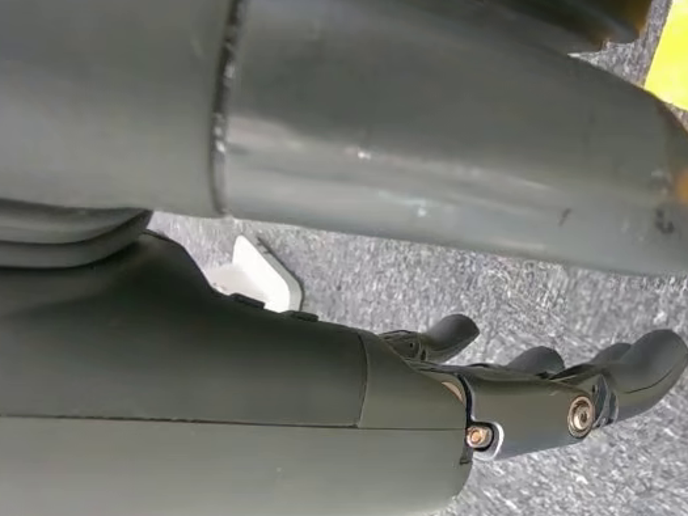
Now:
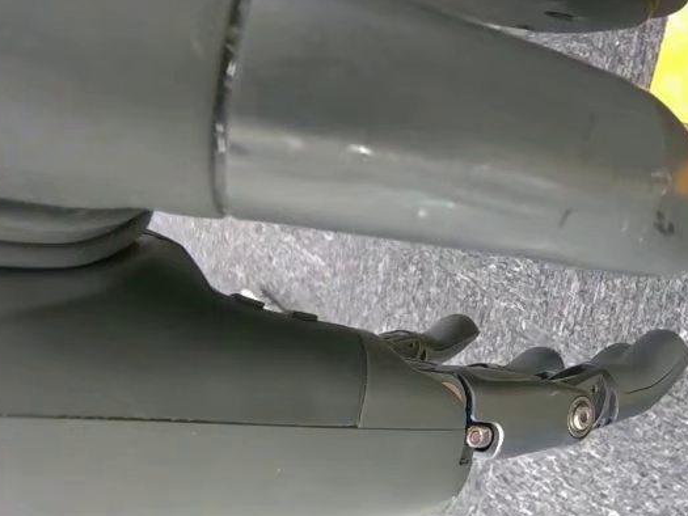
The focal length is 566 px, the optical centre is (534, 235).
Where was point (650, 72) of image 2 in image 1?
[650, 55]
